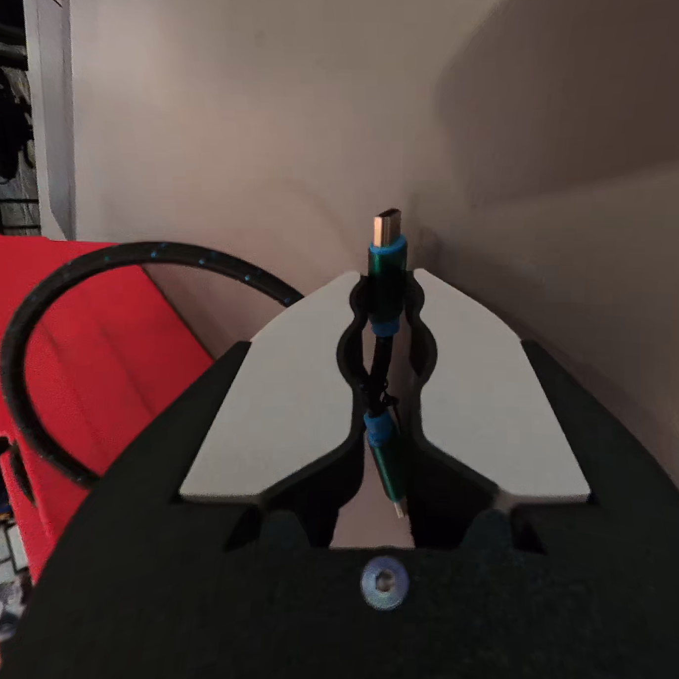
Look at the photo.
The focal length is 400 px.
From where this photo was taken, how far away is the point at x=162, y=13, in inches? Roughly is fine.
9 in.
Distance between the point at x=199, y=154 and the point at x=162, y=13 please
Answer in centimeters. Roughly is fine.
9 cm.
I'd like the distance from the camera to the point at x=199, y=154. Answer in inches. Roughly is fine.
10 in.
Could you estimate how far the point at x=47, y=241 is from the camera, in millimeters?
331 mm.
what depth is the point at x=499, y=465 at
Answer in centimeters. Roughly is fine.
7 cm.
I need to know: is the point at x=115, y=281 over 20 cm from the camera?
Yes.
